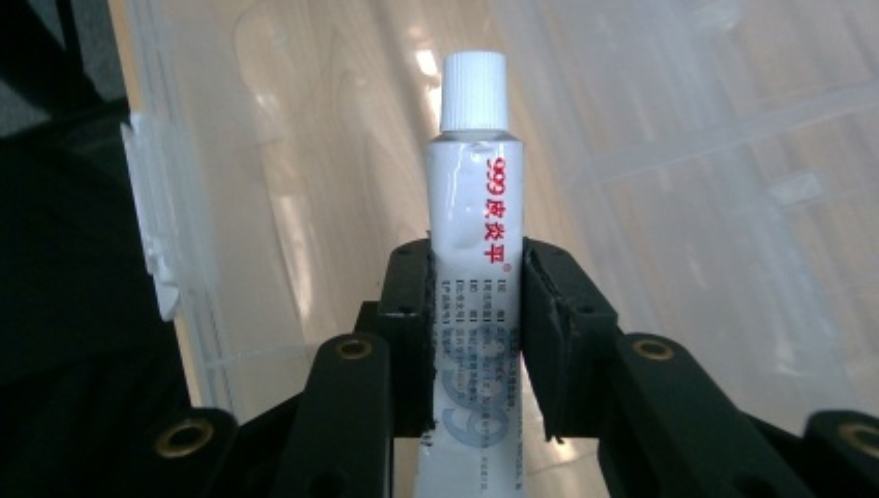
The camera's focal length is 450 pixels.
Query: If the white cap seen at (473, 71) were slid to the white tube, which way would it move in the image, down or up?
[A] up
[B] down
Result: B
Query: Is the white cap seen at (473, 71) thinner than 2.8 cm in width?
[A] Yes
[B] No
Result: A
